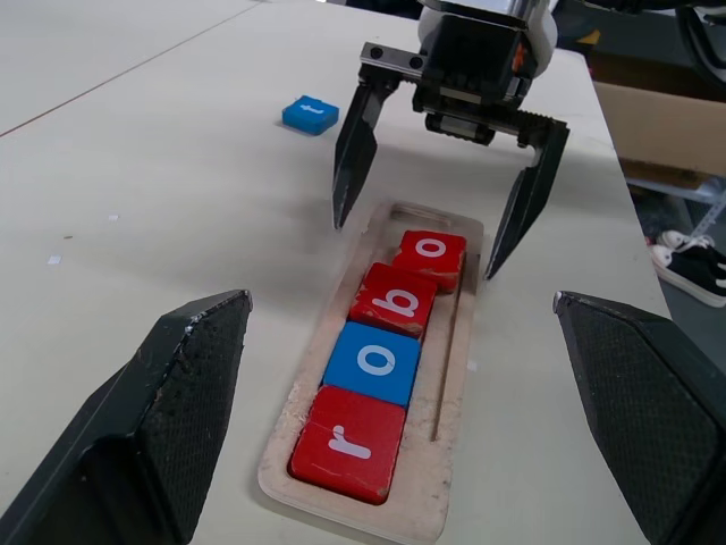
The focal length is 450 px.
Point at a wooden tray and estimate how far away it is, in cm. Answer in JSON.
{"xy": [412, 517], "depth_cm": 13.5}
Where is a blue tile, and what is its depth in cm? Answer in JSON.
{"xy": [374, 362], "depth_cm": 16.9}
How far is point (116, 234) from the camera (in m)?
0.21
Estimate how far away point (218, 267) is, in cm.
20.7
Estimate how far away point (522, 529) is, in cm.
14.0
